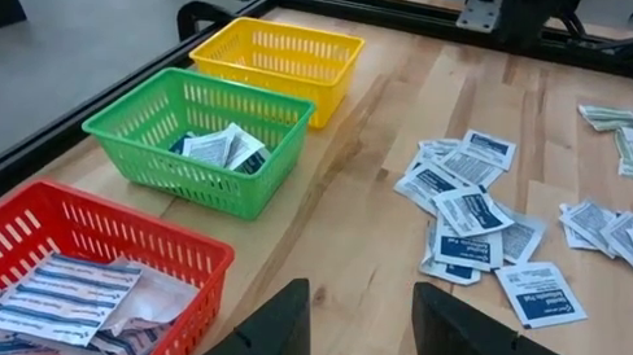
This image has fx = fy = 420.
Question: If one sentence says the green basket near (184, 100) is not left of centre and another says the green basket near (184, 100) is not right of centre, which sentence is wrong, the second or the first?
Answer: The first

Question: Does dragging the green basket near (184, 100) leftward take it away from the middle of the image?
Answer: Yes

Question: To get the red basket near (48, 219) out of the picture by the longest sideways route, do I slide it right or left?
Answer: Right

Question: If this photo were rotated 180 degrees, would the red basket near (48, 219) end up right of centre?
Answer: Yes

